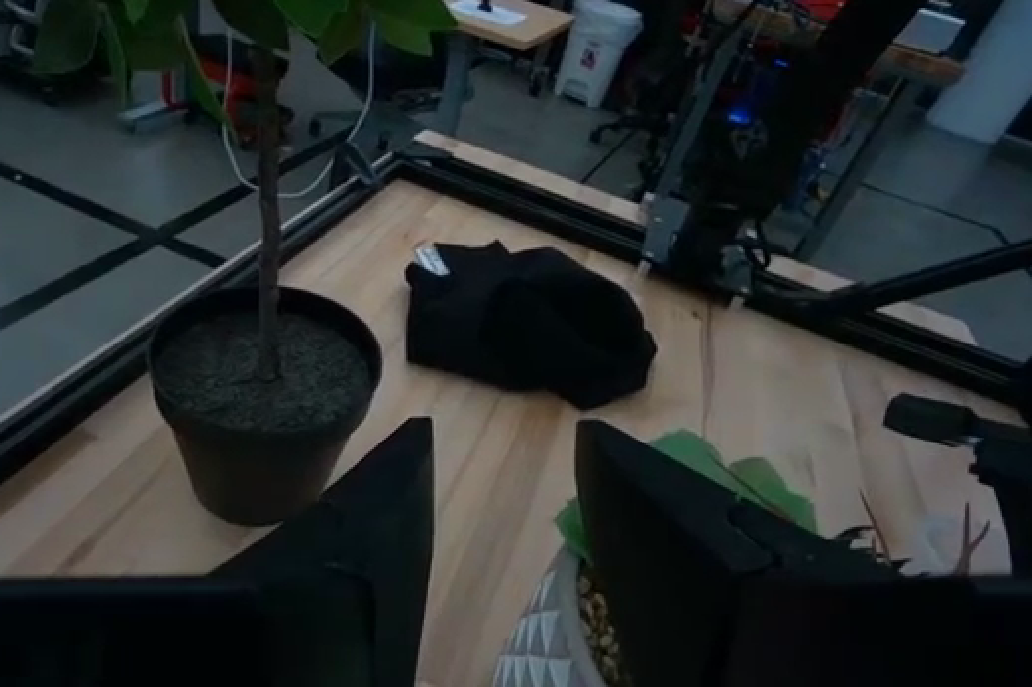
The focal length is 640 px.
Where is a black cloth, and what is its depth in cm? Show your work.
Location: (521, 323)
Endpoints: (410, 288), (655, 351)
Size in the image = √((655 − 410)² + (351 − 288)²) = 253 px
Actual size ≈ 21.7 cm
Depth = focal length × actual size ÷ size in the image = 640 × 21.7 ÷ 253 = 54.9 cm
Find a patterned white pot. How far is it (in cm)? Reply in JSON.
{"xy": [545, 662], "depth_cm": 23.0}
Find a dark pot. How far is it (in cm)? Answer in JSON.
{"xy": [258, 472], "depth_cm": 32.0}
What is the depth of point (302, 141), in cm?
305.6
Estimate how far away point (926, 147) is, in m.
5.123
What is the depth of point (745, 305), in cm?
72.0
